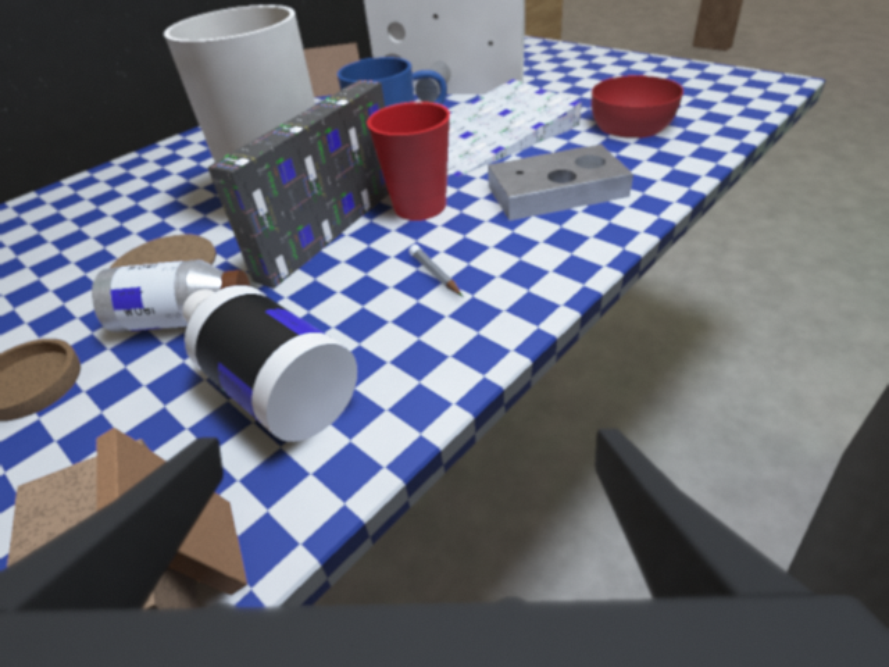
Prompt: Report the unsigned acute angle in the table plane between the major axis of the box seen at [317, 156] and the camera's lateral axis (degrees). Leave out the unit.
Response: 60

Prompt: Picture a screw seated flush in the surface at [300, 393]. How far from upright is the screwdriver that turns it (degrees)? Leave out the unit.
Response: 90

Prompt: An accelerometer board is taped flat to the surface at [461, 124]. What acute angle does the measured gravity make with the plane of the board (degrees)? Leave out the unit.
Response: 81

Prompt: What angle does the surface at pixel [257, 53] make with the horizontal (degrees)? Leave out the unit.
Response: 90

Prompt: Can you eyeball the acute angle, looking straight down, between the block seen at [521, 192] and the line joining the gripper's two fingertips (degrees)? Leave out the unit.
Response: 12

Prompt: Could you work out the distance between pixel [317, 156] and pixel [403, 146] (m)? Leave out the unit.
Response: 0.076

